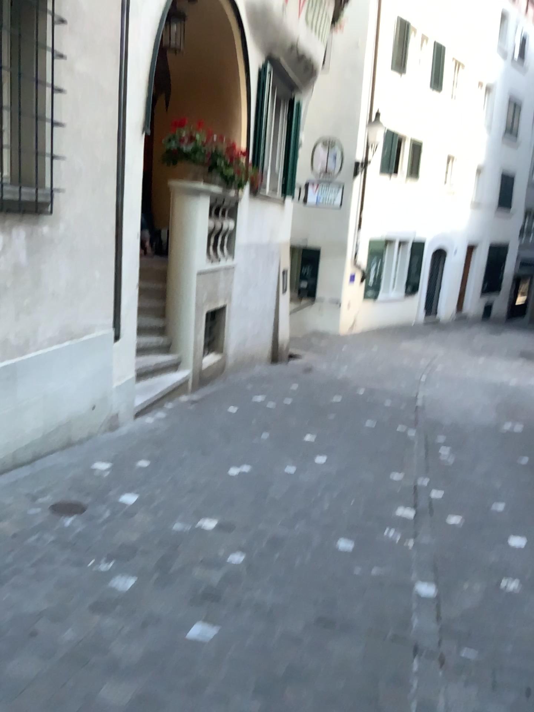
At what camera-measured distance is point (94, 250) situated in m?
4.17

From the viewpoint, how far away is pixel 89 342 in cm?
423

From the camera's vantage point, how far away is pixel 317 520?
3.38 m

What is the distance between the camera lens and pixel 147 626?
2.15m

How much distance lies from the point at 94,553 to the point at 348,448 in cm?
275

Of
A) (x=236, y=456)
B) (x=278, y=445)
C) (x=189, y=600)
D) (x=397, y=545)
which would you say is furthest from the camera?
(x=278, y=445)

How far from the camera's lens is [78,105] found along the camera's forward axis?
3.76 m

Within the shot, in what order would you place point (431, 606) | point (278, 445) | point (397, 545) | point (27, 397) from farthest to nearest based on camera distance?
point (278, 445) → point (27, 397) → point (397, 545) → point (431, 606)

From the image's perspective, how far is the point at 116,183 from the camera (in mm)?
4355

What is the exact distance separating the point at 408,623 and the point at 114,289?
10.3 ft

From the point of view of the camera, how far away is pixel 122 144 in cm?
437

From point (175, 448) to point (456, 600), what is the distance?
2.35 meters

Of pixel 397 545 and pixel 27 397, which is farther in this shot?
pixel 27 397

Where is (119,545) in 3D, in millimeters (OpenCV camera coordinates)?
(-672, 904, 2730)

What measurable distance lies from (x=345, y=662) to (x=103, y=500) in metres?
1.65

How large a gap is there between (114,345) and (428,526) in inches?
104

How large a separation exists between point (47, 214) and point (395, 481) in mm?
2932

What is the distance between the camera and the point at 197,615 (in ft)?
7.42

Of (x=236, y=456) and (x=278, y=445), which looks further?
(x=278, y=445)

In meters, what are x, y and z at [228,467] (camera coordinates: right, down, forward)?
(-0.26, 0.82, 4.10)

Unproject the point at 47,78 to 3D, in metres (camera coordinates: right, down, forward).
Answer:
(-1.28, -1.58, 3.47)

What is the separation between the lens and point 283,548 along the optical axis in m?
2.95
